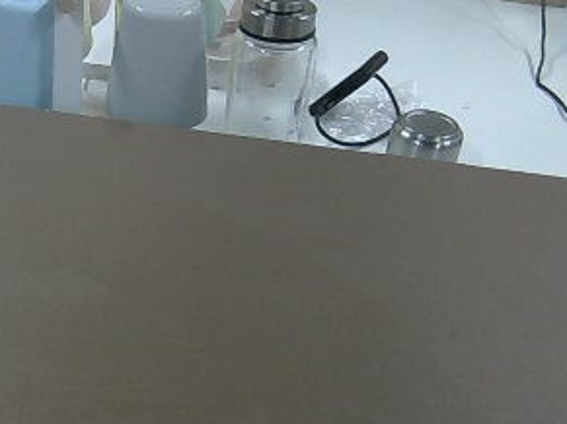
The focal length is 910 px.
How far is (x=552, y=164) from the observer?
83.2 cm

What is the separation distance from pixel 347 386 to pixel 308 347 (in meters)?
0.029

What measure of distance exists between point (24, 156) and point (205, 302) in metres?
0.166

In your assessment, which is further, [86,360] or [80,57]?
[80,57]

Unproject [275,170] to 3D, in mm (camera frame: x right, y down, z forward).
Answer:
(-5, -26, 562)

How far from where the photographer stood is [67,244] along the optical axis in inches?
18.67

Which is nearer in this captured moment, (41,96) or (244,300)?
(244,300)

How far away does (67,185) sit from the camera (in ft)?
1.701

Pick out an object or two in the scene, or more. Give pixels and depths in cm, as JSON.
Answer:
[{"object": "side table", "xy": [402, 20], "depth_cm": 106.5}]

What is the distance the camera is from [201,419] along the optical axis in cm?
38.7

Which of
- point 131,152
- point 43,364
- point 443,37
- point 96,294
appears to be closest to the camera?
point 43,364

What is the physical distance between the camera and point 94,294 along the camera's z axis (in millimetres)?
443

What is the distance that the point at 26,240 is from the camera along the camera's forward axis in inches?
18.59

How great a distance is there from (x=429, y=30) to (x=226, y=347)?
0.706 metres

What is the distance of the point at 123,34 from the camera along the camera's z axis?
606 mm

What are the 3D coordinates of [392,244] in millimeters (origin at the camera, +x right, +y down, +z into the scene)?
(60, 18, 514)

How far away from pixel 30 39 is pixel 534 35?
25.89 inches

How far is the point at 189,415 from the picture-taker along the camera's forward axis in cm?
38.8
